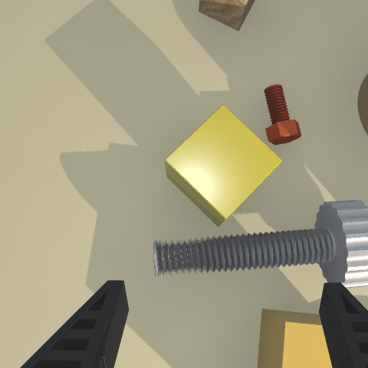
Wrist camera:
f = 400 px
### How far ahead along the tool axis is the cube at (x=220, y=165) from the TCP (millimeters)?
about 80 mm

### can u tell if the bolt at (x=330, y=244) is left or right of gripper
right

### Tool tip moves 42 mm along its heading. Still short of the bolt at (x=330, y=244) afterwards? (Y/N)
Y

### To aim at the cube at (x=220, y=165), where should the TCP go, across and up or down (millimeters)?
left by 2 mm and up by 9 mm

